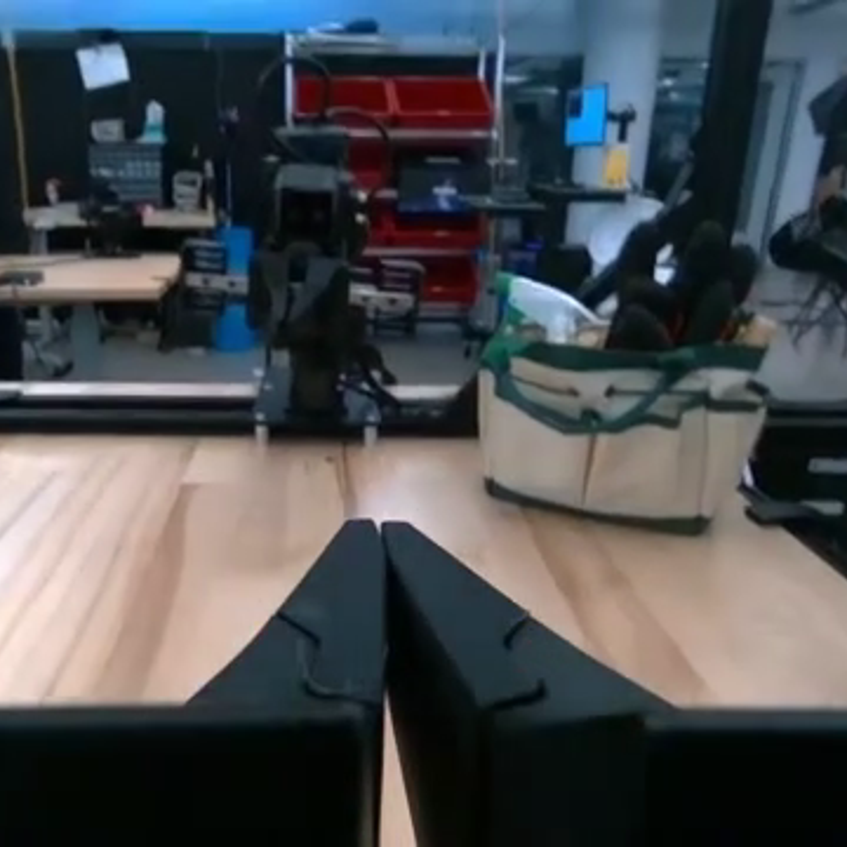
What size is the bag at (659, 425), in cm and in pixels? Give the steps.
Real span ~ 19.8 cm
Opposite edges: (481, 425), (761, 425)
Span in the image = 761 - 481 = 280 px
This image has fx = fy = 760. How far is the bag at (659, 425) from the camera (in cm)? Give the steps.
Distance = focal length * real span / span in the image = 760 * 19.8 / 280 = 53.7 cm
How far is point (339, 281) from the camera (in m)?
0.556
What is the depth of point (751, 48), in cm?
63.8
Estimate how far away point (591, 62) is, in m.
4.586
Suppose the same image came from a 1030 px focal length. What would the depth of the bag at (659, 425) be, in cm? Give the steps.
Distance = focal length * real span / span in the image = 1030 * 19.8 / 280 = 72.8 cm
